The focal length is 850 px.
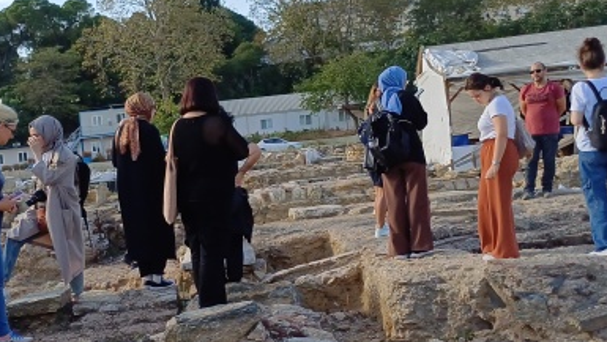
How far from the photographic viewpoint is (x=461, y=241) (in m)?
7.16

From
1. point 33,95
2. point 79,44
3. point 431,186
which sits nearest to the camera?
point 431,186

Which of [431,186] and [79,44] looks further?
[79,44]

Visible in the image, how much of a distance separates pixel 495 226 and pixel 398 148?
0.82 m

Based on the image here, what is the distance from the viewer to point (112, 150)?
6441 mm

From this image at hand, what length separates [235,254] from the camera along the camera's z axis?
5275 mm

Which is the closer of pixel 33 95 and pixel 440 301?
pixel 440 301

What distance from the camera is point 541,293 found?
5.15m

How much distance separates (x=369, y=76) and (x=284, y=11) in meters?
13.9

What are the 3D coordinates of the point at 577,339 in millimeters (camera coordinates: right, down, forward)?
(1529, 948, 4953)

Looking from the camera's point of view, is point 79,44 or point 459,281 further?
point 79,44

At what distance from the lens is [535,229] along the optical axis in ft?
23.9

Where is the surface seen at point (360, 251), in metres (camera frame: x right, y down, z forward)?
(0.45, 0.64, 6.88)

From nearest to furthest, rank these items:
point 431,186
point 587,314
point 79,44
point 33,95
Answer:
point 587,314, point 431,186, point 79,44, point 33,95

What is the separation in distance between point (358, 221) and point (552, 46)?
42.9ft

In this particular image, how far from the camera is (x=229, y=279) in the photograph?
5.53 m

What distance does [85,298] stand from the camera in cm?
625

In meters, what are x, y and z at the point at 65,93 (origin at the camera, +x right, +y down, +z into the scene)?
(-14.73, -4.80, 51.67)

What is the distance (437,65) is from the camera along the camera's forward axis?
760 inches

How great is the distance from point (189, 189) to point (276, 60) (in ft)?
156

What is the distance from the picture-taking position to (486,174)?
5751 millimetres

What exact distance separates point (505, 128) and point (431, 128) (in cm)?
1560

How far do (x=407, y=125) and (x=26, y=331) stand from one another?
2.99 meters
